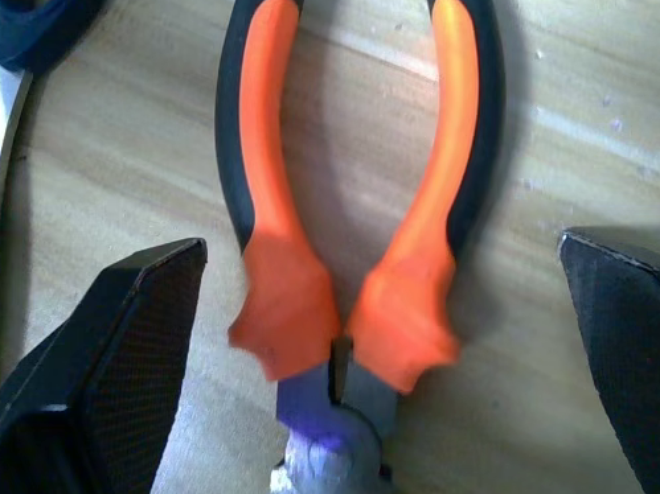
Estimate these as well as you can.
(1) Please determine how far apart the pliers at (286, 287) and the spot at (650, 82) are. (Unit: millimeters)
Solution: Around 85 mm.
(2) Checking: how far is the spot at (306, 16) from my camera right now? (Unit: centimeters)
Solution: Roughly 12.1 cm from the viewpoint.
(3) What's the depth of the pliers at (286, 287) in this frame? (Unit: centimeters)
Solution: That's 9.8 cm.
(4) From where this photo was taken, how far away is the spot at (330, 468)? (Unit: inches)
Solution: Approximately 3.8 in.
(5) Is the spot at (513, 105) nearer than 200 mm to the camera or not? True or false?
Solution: true
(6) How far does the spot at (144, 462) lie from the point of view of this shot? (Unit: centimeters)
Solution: 7.5 cm or so.
